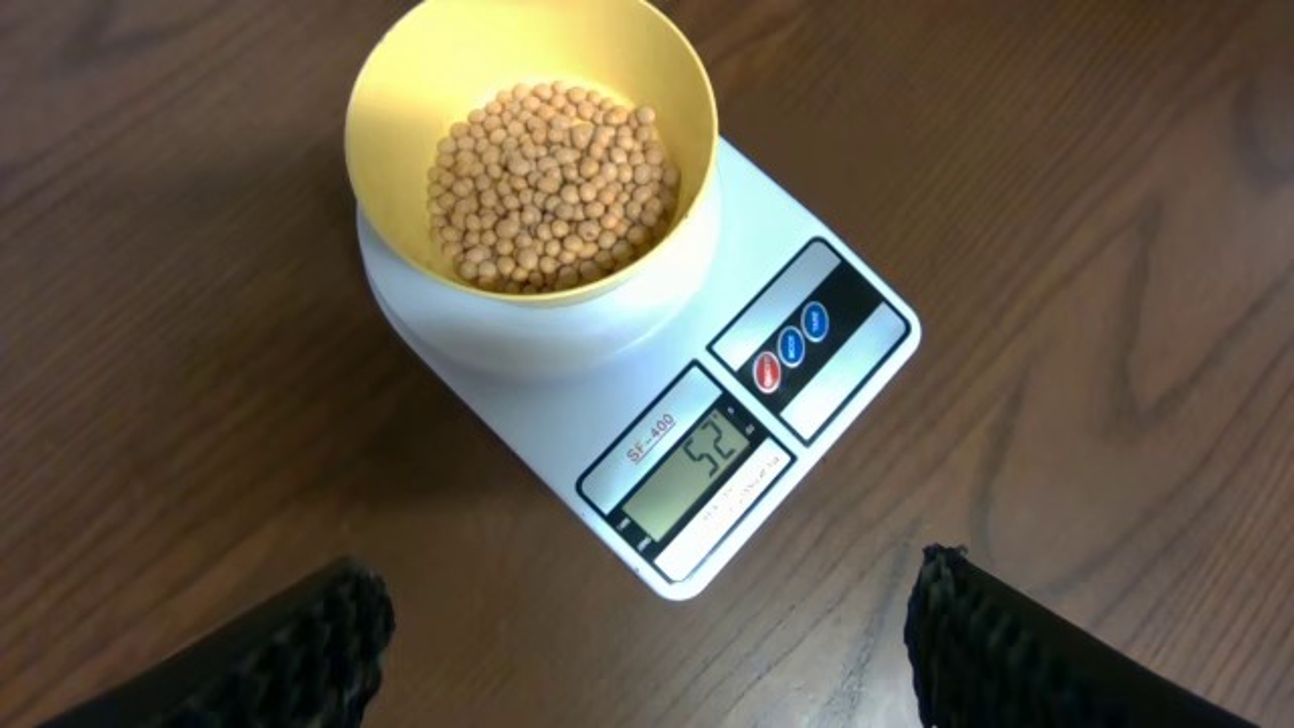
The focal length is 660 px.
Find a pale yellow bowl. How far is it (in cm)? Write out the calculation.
Pixel: (470, 47)
Endpoints: (346, 152), (716, 152)
Span in pixels = 716 − 346 = 370 px
Actual span ≈ 11.8 cm
Distance = focal length × actual span ÷ span in pixels = 660 × 11.8 ÷ 370 = 21.0 cm
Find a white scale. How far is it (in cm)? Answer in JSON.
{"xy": [672, 407], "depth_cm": 25.4}
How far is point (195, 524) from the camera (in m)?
0.261
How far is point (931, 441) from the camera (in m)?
0.273
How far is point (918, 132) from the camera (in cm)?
30.8
